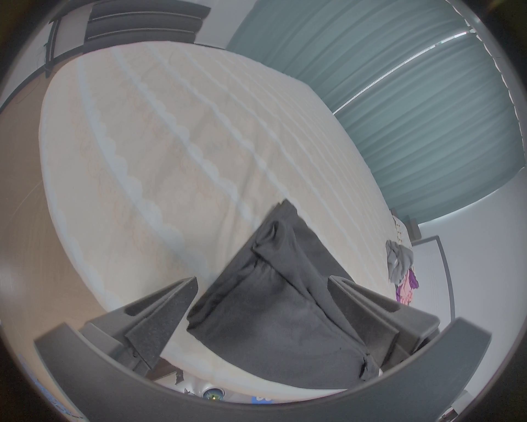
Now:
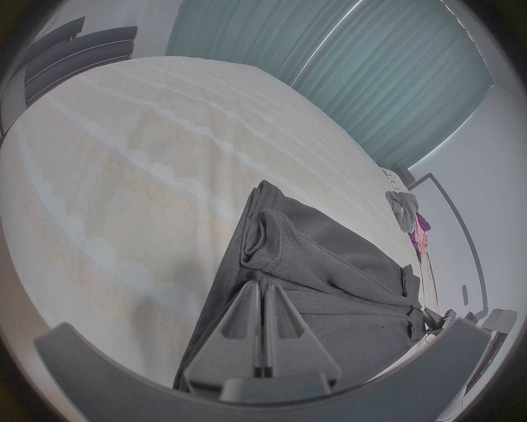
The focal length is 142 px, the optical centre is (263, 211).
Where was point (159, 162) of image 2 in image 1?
[210, 160]
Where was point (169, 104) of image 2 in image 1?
[226, 109]
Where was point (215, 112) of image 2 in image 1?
[261, 128]
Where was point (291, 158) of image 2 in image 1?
[308, 186]
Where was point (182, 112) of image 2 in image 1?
[235, 120]
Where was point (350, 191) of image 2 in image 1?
[350, 229]
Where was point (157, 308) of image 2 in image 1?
[181, 263]
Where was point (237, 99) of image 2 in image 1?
[282, 119]
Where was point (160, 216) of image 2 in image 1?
[203, 202]
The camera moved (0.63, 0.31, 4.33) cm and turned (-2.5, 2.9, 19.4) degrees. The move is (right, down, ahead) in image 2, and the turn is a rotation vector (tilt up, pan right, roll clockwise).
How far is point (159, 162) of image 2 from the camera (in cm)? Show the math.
Same point in image 1: (210, 160)
Lens distortion: too large to triangulate
Estimated depth ≈ 10.6 cm
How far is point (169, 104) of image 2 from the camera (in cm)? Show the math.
Same point in image 1: (226, 109)
Lens distortion: too large to triangulate
Estimated depth ≈ 14.7 cm
